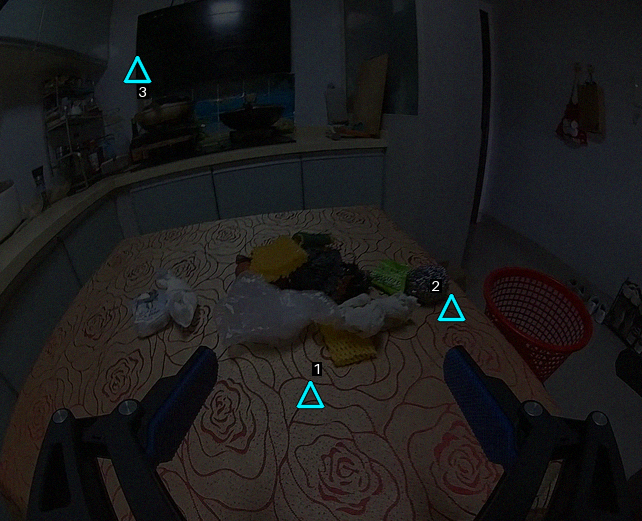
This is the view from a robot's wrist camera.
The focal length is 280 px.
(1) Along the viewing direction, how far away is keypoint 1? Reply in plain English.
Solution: I'd estimate 23.8 cm.
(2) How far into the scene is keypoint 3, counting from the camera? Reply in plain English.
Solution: Keypoint 3 sits about 97.0 cm away.
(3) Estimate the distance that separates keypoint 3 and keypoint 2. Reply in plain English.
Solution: Around 168.6 cm.
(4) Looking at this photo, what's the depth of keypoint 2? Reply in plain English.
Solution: The depth is 33.4 cm.
